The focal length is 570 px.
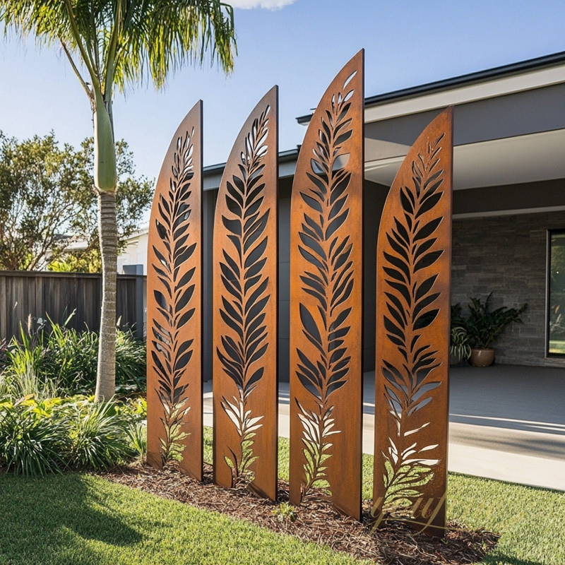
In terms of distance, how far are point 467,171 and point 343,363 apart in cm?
565

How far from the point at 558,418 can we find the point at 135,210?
1317cm

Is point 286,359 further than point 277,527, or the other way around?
point 286,359

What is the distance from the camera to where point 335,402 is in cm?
345

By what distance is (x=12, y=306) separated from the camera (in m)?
8.06

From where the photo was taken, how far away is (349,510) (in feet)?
11.1

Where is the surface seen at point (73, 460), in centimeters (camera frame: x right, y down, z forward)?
(-163, 139, 441)

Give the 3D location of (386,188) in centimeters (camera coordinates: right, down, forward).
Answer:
(177, -160, 964)

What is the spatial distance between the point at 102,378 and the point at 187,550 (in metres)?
3.04

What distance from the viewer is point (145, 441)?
4.94 m

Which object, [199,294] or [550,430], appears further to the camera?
[550,430]

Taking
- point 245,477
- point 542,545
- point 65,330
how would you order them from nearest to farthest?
point 542,545 < point 245,477 < point 65,330

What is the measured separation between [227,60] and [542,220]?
22.6 feet

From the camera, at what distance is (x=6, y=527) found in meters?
3.29

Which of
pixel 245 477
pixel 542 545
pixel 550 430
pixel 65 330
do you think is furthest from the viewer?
pixel 65 330

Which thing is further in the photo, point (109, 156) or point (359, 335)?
point (109, 156)

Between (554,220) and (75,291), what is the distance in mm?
8443

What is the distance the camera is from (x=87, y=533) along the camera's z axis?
3.21m

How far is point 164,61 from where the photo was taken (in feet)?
21.0

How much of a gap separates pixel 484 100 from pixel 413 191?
3.57 metres

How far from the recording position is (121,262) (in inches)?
783

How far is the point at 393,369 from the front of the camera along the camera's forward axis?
11.9 ft

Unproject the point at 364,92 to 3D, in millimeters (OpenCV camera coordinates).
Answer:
(485, -1131, 3371)
